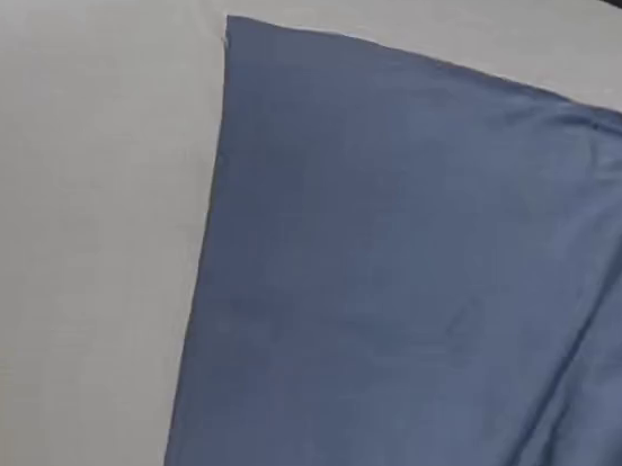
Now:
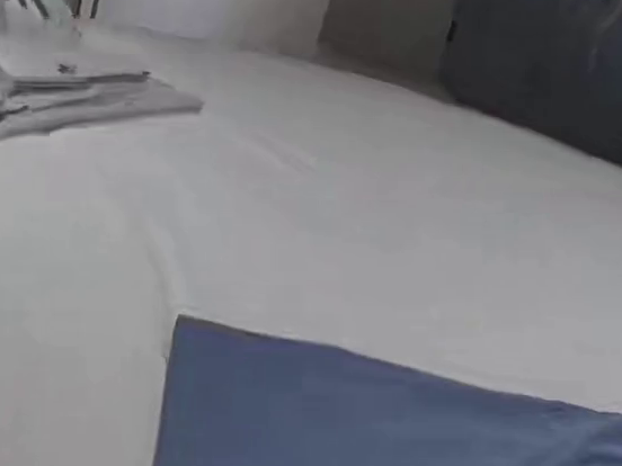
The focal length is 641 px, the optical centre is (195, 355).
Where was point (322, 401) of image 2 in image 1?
[351, 67]
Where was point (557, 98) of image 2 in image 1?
out of view
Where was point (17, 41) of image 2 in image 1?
out of view
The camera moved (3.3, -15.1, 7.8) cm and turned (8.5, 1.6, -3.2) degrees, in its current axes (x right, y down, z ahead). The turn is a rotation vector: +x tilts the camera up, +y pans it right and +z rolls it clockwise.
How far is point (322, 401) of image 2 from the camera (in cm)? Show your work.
Match in image 1: (351, 67)
Lens distortion: too large to triangulate
Depth by eye ≈ 34.0 cm
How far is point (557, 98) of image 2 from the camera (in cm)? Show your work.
Match in image 1: out of view, so can't triangulate
Depth by eye ≈ 240.5 cm
